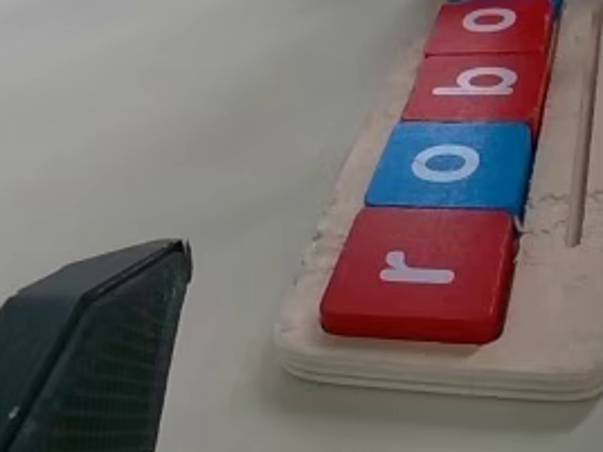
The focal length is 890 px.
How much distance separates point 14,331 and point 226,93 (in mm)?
182

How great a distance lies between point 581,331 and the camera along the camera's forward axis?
142 millimetres

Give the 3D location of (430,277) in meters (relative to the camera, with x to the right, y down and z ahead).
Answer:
(0.023, 0.009, 0.155)

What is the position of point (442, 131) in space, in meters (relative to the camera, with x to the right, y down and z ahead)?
(0.031, -0.021, 0.191)

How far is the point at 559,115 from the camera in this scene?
0.193 m

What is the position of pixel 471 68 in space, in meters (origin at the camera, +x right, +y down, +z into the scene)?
(0.041, -0.038, 0.213)

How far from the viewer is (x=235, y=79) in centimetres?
25.6

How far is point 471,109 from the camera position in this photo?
0.649 feet

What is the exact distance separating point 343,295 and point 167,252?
6.2 cm

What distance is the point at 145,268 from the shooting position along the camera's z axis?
0.298ft

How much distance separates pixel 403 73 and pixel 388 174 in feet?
0.183

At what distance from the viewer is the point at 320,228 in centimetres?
18.2

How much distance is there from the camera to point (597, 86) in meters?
0.199

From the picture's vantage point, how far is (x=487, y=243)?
0.518 feet

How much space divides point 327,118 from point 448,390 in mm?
104

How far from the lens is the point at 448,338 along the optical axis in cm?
14.8
